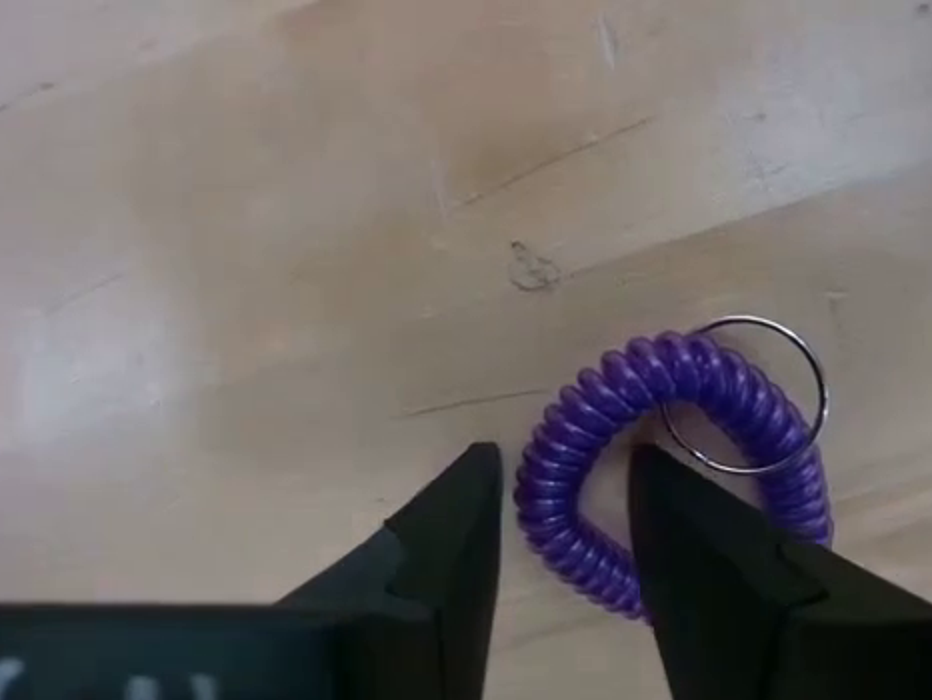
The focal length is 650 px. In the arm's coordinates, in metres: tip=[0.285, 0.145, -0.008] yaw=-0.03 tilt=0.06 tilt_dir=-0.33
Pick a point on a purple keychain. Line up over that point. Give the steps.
Purple keychain: at (557, 457)
Where the gripper would land: (577, 479)
Offset right in the picture ≈ -0.005 m
Offset up in the picture ≈ 0.012 m
Picture right, in the arm's axes = (cos(yaw), sin(yaw)) = (cos(-0.03), sin(-0.03)) = (1.000, -0.030)
Picture up, in the arm's axes = (-sin(yaw), cos(yaw)) = (0.030, 1.000)
Move = offset right · picture right + offset up · picture up = -0.005 · (1.000, -0.030) + 0.012 · (0.030, 1.000) = (-0.005, 0.012) m
Goal = tip + move = (0.285, 0.145) + (-0.005, 0.012) = (0.280, 0.157) m
Length of the move = √((-0.005)² + 0.012²) = 0.013 m
Lined up before moving (within 0.02 m)? 0.013 < 0.02, so yes
